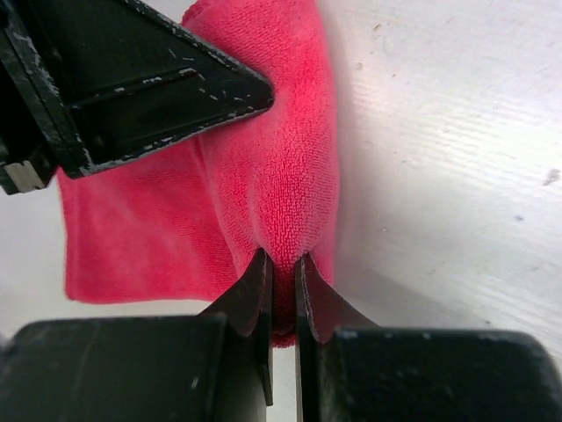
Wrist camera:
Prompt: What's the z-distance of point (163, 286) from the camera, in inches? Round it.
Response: 8 in

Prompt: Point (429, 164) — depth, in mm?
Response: 159 mm

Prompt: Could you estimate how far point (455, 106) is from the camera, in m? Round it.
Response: 0.15 m

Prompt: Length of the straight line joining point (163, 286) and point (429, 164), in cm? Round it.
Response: 16 cm

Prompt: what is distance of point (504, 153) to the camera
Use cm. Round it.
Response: 15 cm

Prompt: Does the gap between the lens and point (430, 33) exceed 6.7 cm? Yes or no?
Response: yes

